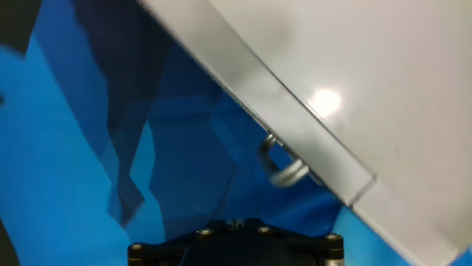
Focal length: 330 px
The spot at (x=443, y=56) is 276 millimeters above the work surface.
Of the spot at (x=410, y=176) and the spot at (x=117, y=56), the spot at (x=410, y=176) is higher.
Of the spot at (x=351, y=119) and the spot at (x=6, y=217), the spot at (x=351, y=119) is higher.
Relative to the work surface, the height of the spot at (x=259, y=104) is 274 millimeters.
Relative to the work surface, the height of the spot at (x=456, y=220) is 273 millimeters.
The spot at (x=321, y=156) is 274 millimeters above the work surface.
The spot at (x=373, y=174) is 274 millimeters above the work surface.
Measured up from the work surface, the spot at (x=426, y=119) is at 275 millimeters.
